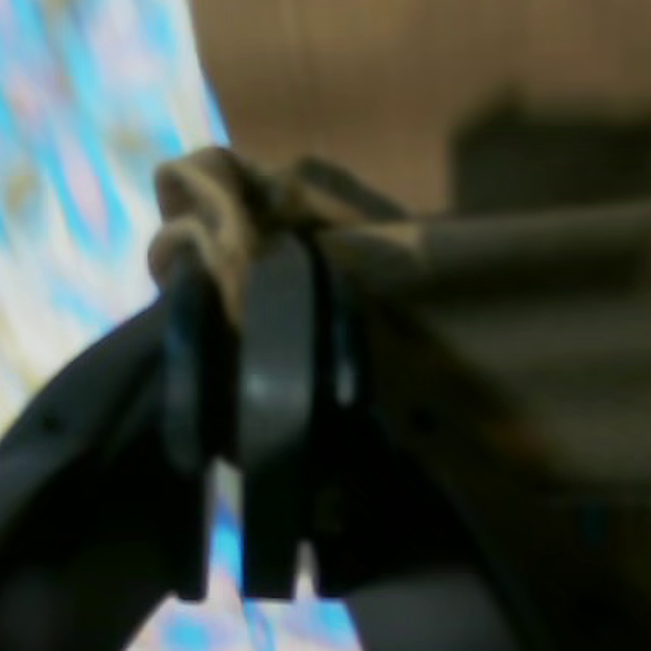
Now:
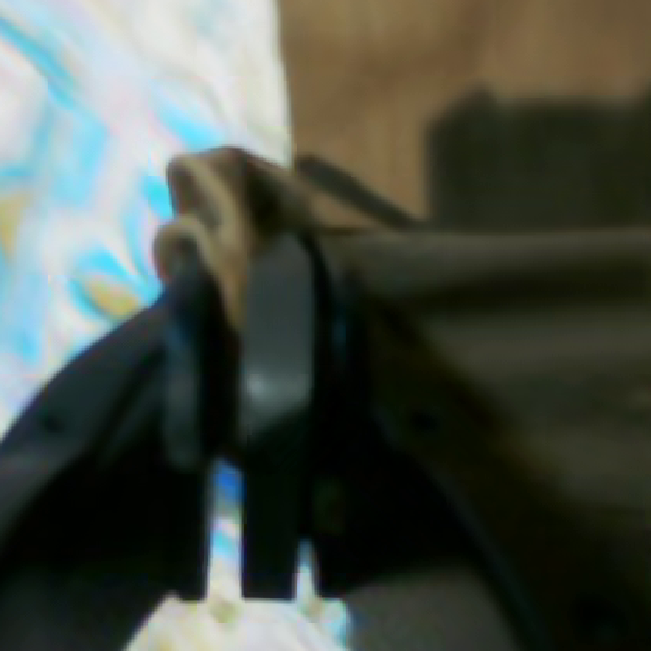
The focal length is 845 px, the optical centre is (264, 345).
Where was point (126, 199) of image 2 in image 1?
out of view
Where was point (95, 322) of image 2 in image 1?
out of view
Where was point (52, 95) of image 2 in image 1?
out of view
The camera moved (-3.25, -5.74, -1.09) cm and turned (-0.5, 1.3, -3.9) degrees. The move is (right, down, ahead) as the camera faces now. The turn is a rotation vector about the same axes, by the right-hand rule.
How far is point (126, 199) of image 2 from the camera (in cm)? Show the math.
Match in image 1: out of view, so can't triangulate
Depth: about 18.3 cm
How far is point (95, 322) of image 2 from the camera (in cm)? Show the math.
Match in image 1: out of view, so can't triangulate
Depth: about 19.5 cm
